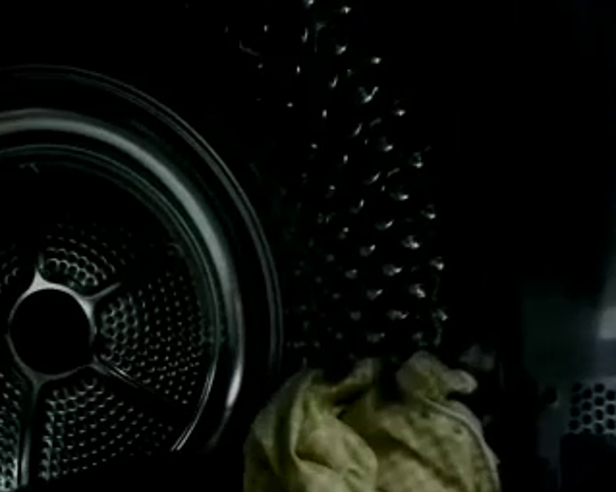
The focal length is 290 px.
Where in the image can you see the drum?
(55, 321)

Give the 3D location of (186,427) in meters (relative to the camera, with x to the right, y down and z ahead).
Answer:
(-0.171, 0.223, 0.339)

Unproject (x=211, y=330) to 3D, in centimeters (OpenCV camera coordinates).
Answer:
(-13.1, 10.7, 38.5)

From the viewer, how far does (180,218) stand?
1.243ft

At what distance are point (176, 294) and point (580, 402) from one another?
414 millimetres

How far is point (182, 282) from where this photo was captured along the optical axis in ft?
1.25

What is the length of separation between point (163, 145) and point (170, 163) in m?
0.02

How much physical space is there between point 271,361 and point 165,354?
0.14 metres

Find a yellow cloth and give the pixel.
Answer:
(356, 483)

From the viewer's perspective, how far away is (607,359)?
7.9 centimetres

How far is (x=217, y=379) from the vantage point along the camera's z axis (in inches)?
14.54

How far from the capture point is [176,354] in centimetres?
36.2

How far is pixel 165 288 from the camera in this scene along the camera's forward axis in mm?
371

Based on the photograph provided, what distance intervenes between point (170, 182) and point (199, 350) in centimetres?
21.2

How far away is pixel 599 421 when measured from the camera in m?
0.07

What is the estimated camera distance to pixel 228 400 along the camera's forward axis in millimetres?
363
